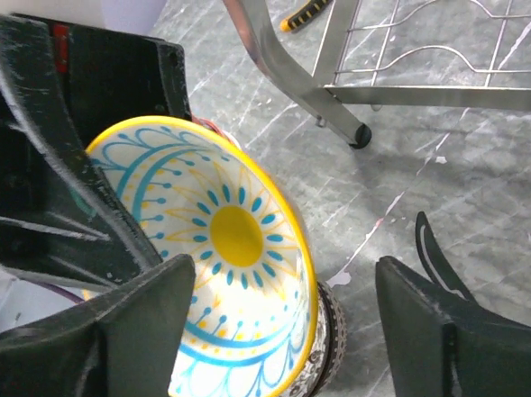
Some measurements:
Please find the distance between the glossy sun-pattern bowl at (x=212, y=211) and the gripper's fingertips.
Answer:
~0.051 m
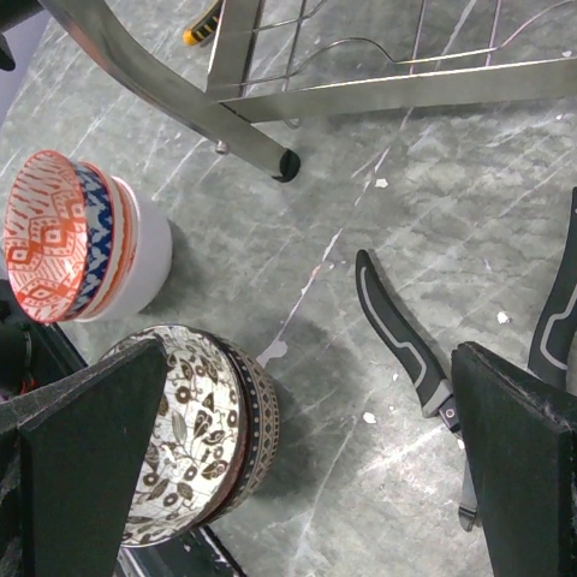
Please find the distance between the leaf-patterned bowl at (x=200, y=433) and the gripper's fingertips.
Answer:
~0.147 m
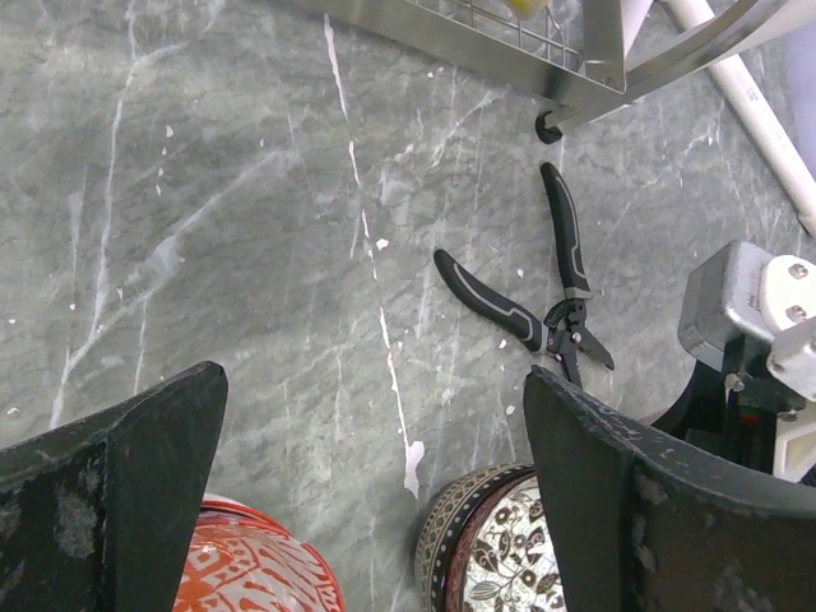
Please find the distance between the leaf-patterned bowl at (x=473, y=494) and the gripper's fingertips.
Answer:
~0.165 m
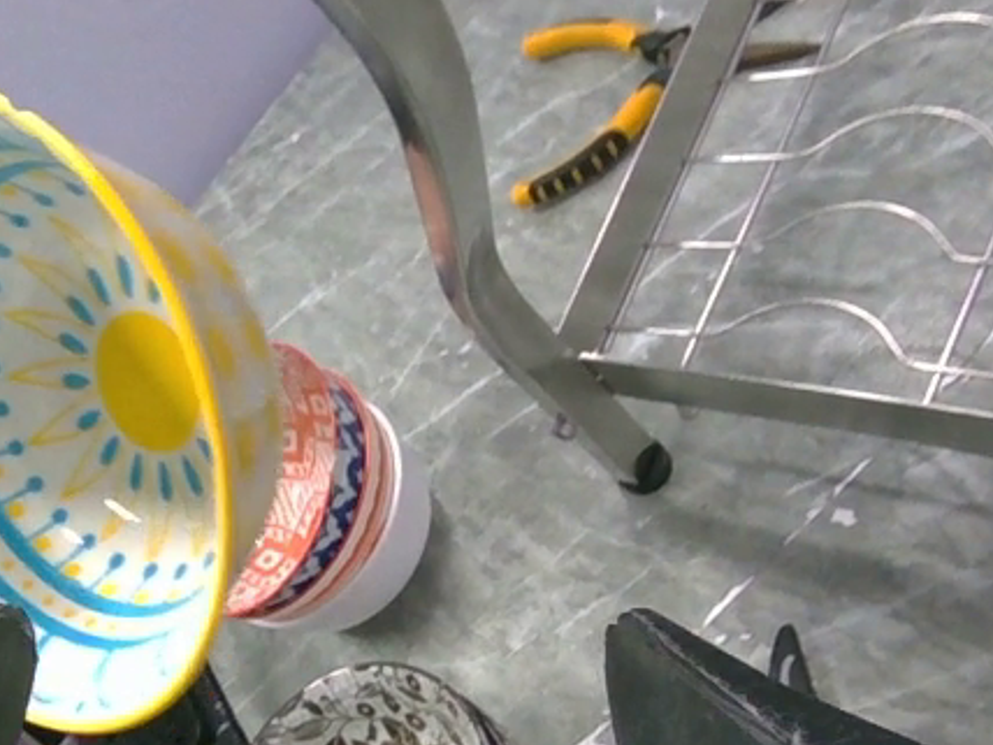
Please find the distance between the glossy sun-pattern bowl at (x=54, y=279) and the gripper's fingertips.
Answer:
~0.110 m
